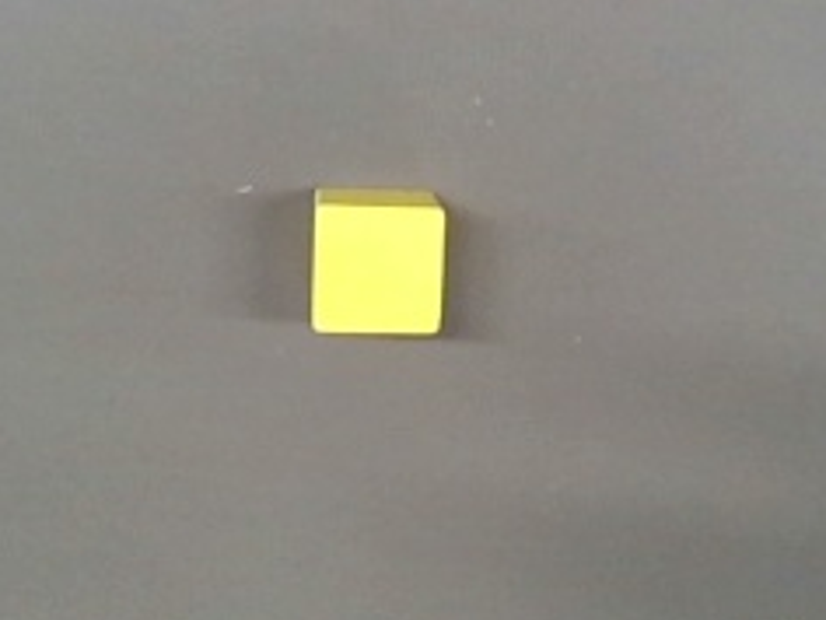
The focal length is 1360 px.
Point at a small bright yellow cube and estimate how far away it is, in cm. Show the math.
Pixel: (379, 236)
Edge pixels: (379, 190), (379, 334)
Span in pixels = 334 - 190 = 144 px
True span ≈ 5.5 cm
Depth = focal length * true span / span in pixels = 1360 * 5.5 / 144 = 51.9 cm
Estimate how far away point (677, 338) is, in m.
0.573
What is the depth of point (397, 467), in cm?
57.6
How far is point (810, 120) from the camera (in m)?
0.564
